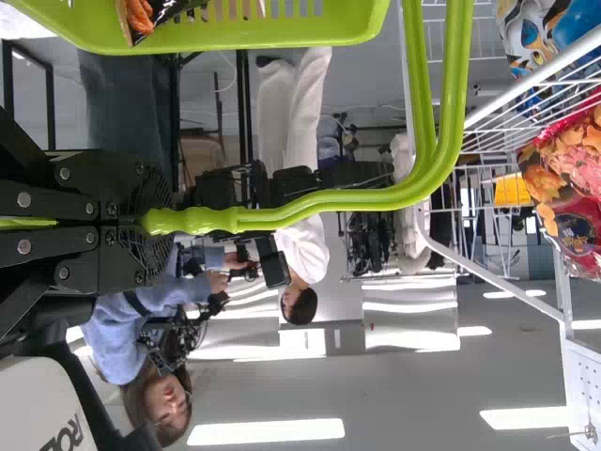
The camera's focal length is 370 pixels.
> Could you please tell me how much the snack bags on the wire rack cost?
I'm sorry, but the price of the snack bags can't be told from this photo.
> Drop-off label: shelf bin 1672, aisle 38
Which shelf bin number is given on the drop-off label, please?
Shelf bin 1672
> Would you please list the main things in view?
A basket, a black gripper, two people, wire racks, snack bags and ceiling lights
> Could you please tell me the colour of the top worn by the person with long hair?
Light blue
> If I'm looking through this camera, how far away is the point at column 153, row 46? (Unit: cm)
38.6 cm.
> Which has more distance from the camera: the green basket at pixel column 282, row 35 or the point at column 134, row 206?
The green basket at pixel column 282, row 35.
